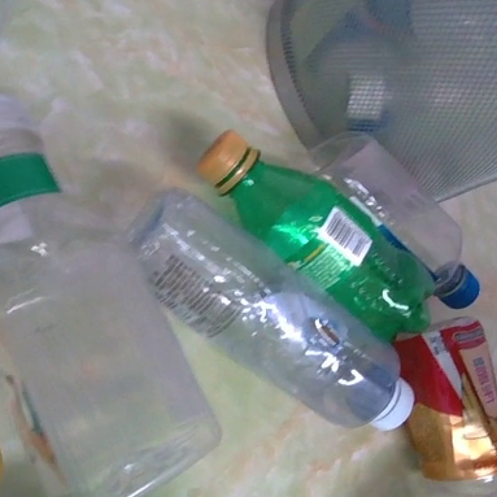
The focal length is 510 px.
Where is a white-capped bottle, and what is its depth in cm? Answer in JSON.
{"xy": [113, 417], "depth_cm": 16.8}
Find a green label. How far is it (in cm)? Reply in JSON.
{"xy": [4, 181], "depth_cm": 18.9}
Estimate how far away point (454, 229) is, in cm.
34.9
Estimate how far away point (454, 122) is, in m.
0.305
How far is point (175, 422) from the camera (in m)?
0.178
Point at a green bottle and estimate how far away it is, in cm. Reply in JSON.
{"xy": [321, 235], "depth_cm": 26.5}
